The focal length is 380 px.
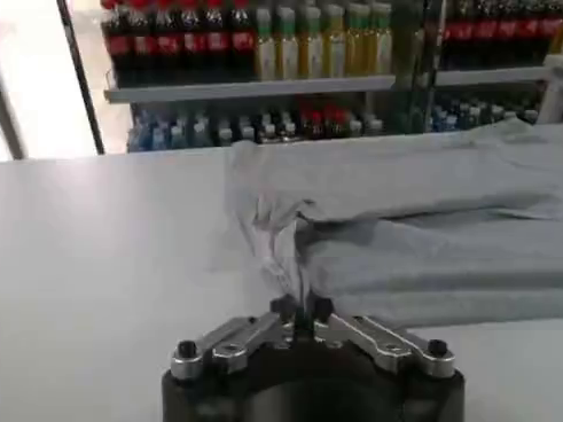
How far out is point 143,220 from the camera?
291 millimetres

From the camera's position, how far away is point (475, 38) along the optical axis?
111.4 centimetres

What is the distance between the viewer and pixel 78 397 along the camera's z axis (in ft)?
0.543

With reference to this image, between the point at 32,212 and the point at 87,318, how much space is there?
0.481ft

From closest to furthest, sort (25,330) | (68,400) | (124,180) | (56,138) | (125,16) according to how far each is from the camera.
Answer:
1. (68,400)
2. (25,330)
3. (124,180)
4. (125,16)
5. (56,138)

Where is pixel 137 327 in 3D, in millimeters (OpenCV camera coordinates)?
(-77, 62, 200)

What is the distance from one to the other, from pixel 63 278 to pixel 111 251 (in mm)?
34

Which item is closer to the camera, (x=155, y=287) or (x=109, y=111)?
(x=155, y=287)

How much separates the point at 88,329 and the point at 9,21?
6.322ft

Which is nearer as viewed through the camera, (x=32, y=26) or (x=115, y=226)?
(x=115, y=226)

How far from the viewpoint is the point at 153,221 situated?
289 mm

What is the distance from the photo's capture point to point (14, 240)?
0.269m

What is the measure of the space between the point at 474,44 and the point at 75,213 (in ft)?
3.968

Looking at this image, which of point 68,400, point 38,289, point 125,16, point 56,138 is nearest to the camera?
point 68,400

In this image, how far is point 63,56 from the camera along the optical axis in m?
1.662

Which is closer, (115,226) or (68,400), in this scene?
(68,400)

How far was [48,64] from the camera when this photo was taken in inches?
65.86

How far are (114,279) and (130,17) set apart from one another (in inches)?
38.92

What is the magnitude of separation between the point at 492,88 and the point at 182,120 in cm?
102.5

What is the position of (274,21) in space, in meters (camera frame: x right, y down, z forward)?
(-0.020, -0.536, 1.072)

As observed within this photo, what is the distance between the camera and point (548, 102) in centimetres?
113.0

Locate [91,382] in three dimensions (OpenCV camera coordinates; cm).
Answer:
(-8.8, 7.9, 17.1)

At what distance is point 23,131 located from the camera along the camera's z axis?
71.17 inches
